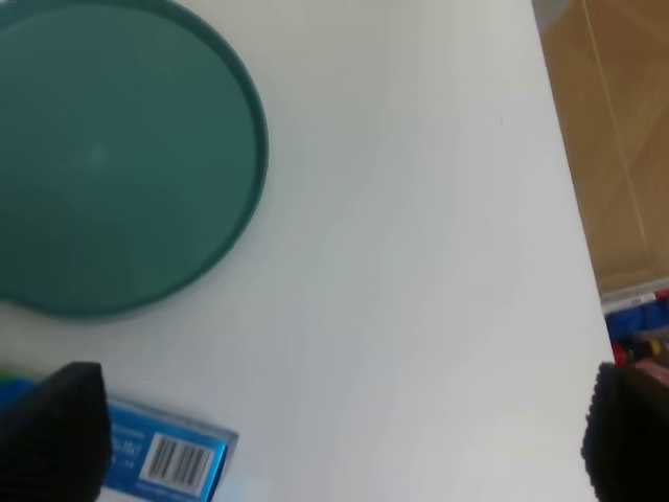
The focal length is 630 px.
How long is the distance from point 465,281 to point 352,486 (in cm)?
15.7

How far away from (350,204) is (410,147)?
0.061 metres

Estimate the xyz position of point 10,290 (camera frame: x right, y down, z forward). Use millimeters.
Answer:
(-207, 24, 409)

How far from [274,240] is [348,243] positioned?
2.03 inches

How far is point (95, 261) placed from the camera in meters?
0.419

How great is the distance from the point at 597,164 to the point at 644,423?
1.850 metres

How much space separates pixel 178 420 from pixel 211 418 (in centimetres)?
4.0

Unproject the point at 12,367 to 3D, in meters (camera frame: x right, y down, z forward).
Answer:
(-0.204, 0.073, 0.404)

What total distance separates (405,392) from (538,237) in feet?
0.485

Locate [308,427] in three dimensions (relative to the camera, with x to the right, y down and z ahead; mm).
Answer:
(-18, 115, 419)

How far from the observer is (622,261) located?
5.754 feet

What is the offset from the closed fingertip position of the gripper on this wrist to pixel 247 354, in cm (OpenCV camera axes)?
(-6.2, 3.8, 30.2)

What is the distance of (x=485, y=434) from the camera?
17.00 inches

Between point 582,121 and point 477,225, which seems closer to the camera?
point 477,225

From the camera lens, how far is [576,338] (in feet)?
1.480

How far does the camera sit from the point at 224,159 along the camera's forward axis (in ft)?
1.439

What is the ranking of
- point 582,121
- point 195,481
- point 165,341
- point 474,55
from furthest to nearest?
point 582,121 → point 474,55 → point 165,341 → point 195,481

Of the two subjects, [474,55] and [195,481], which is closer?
[195,481]

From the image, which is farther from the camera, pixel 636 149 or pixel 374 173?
pixel 636 149

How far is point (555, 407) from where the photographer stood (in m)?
0.441

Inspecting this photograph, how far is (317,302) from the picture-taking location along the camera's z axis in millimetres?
434

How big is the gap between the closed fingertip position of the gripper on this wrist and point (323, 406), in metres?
0.311

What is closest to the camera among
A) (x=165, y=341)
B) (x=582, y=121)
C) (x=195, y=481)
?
(x=195, y=481)

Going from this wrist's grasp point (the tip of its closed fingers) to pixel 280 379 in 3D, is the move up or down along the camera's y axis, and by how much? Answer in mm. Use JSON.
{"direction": "down", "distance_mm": 54}

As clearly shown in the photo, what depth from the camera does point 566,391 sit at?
0.444 m

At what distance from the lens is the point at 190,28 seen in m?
0.447

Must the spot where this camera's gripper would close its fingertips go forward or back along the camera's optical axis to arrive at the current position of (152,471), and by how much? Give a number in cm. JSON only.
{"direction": "forward", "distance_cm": 23.2}
